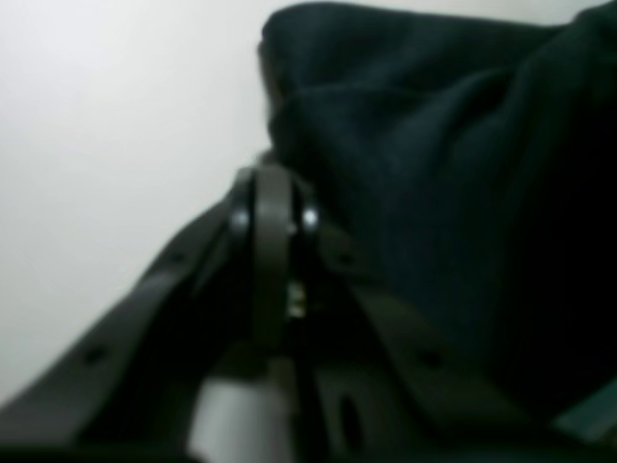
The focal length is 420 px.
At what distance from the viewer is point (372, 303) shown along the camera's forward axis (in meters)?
0.076

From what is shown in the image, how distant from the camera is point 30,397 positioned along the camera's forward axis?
5.1 cm

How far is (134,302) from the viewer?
70 mm

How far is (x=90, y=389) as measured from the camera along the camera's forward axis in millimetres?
53

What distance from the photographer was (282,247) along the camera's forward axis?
0.317ft

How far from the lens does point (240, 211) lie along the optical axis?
0.318 ft

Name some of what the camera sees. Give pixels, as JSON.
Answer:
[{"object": "T-shirt", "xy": [455, 162]}]

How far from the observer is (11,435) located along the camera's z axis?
1.77 inches

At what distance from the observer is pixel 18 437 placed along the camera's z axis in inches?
1.76
